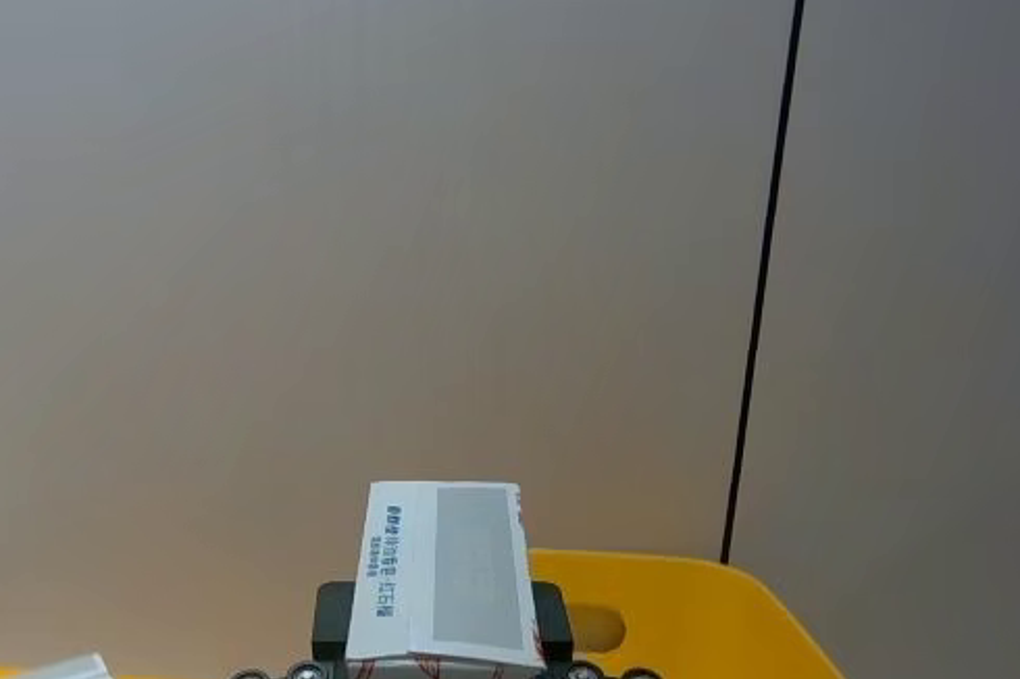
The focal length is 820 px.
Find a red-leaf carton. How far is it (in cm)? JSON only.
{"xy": [444, 659], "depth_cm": 14.8}
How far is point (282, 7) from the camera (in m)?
0.378
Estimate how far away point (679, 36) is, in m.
0.368
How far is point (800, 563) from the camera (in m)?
0.431
